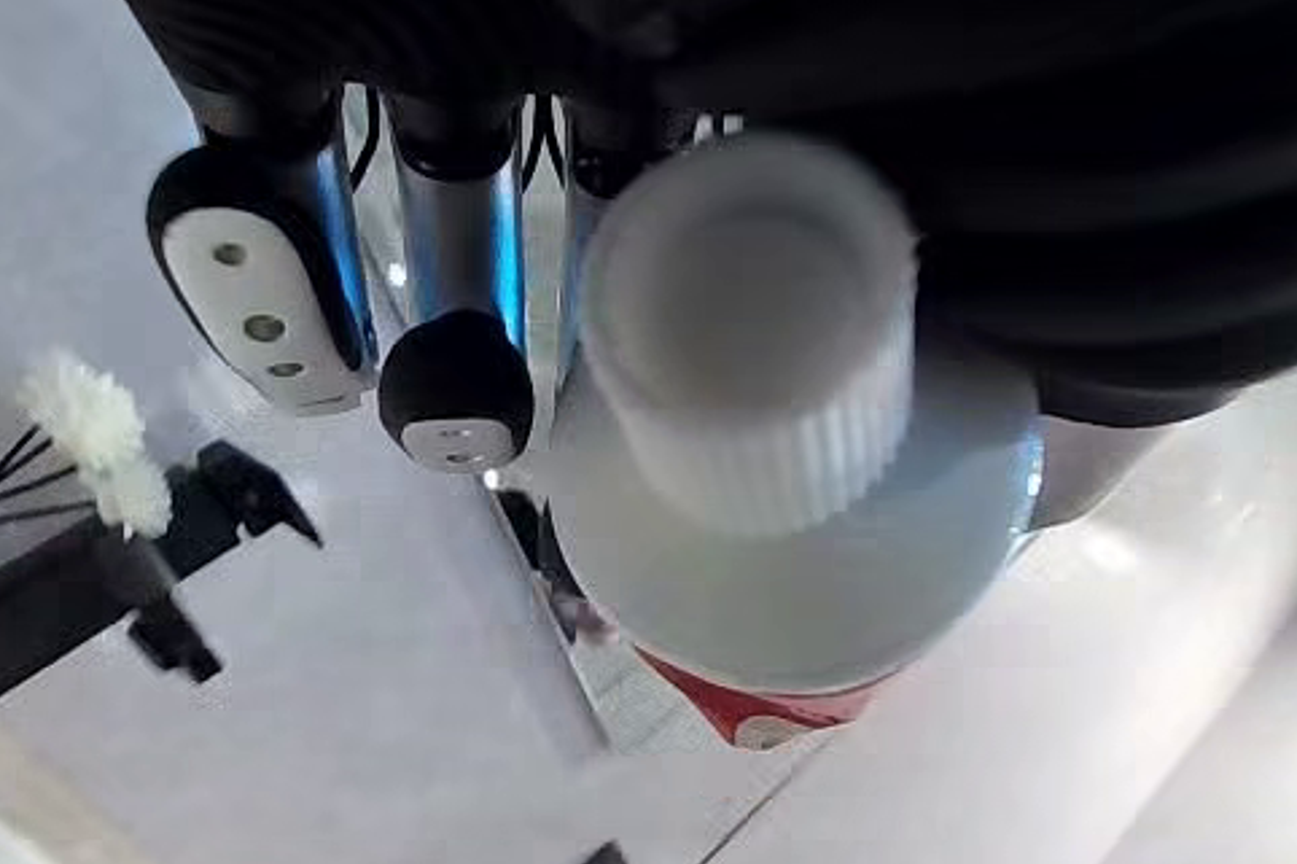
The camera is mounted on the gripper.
The white ribbed cap located at (749, 332) is roughly 2.5 cm across.
The white ribbed cap located at (749, 332) is at a depth of 5.7 cm.
